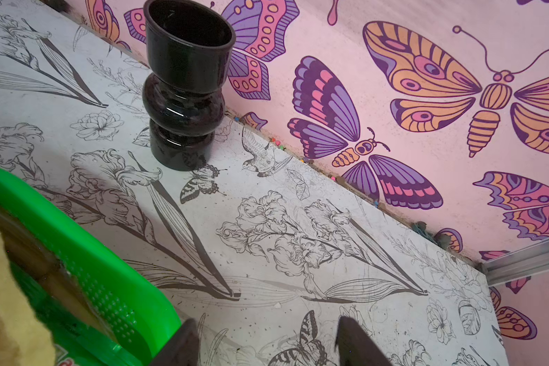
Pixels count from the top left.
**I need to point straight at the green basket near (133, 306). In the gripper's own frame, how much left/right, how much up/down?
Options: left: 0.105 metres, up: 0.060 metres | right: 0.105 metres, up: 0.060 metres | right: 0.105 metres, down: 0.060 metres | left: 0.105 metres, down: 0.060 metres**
left: 0.105 metres, down: 0.060 metres

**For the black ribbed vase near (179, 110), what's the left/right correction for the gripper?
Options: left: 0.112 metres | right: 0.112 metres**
left: 0.112 metres

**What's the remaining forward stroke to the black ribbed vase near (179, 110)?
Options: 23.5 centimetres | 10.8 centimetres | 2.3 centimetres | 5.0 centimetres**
23.5 centimetres

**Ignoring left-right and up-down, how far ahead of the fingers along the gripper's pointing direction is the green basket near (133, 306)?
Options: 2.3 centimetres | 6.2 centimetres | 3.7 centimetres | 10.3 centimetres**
6.2 centimetres

